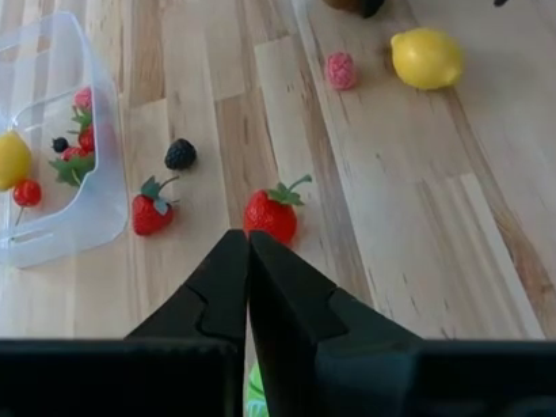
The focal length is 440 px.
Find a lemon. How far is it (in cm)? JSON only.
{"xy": [425, 50], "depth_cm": 30.8}
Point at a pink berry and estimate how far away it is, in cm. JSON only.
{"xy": [341, 71], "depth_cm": 34.1}
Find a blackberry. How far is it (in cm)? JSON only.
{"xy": [181, 156], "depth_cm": 35.0}
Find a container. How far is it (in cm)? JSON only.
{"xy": [12, 82], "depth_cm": 47.0}
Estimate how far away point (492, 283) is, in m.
0.262
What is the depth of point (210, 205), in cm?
33.9
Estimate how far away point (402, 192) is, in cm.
30.1
